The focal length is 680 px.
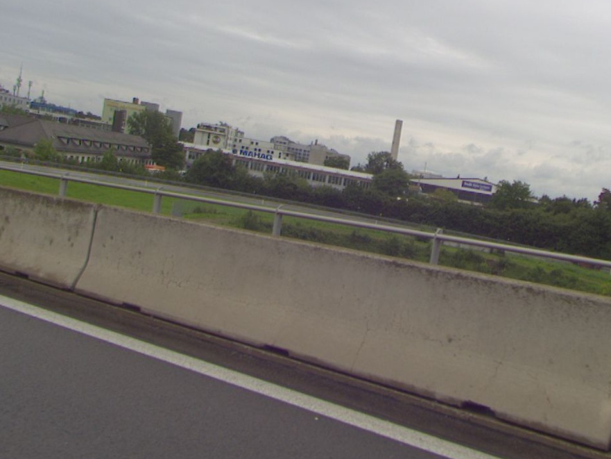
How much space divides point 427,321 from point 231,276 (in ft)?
7.19

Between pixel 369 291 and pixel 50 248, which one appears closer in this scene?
pixel 369 291

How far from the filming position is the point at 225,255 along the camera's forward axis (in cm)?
706

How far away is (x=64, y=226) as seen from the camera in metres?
8.62

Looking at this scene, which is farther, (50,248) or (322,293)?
(50,248)

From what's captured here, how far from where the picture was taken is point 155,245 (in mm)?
7672

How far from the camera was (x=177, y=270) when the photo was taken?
743 centimetres

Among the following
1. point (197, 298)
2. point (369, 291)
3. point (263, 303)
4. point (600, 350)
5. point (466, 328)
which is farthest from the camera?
point (197, 298)

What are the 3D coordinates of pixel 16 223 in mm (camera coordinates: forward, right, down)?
(9203, -3703, -79)

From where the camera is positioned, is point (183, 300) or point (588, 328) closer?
point (588, 328)

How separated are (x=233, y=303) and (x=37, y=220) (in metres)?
3.44

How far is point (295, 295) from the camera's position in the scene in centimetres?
651

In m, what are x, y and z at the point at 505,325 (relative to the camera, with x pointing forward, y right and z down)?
(5.31, 1.59, 0.73)

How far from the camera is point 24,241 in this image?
29.8 feet

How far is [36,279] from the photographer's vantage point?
8561 millimetres

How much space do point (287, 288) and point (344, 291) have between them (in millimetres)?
617

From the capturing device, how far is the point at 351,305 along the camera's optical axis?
242 inches

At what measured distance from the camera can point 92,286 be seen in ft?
26.2

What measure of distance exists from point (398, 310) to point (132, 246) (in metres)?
3.43

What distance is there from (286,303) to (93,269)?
8.99ft

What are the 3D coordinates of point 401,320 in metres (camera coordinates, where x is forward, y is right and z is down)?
(5.84, 0.83, 0.75)

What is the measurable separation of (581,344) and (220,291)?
141 inches

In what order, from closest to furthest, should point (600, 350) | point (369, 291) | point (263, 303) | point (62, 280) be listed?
point (600, 350) < point (369, 291) < point (263, 303) < point (62, 280)
